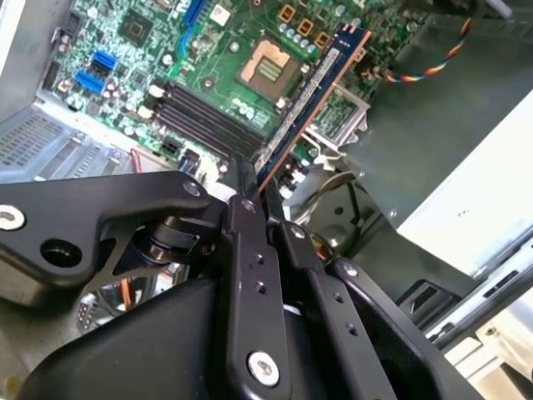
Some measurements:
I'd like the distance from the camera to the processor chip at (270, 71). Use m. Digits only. 0.328
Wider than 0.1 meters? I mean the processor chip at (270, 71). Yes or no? no
